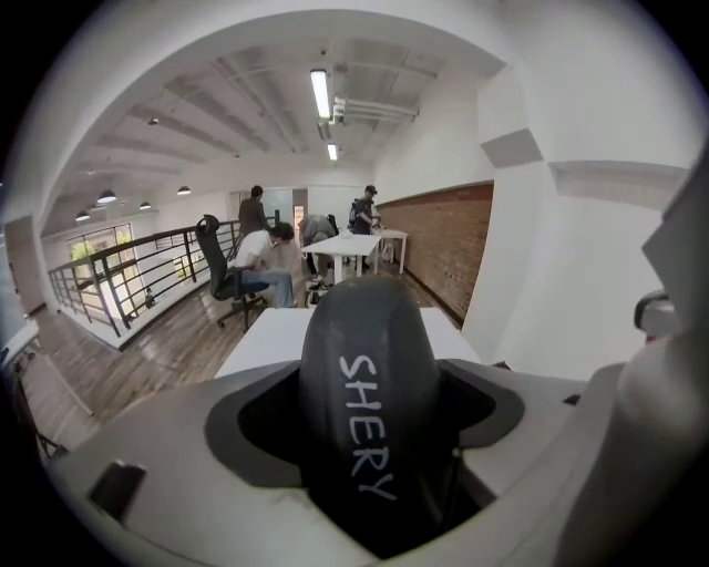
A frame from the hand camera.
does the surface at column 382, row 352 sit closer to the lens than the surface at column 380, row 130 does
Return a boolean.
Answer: True
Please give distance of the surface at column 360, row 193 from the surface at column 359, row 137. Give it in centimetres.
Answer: 135 cm.
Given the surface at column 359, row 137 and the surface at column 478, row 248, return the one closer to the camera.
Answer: The surface at column 478, row 248.
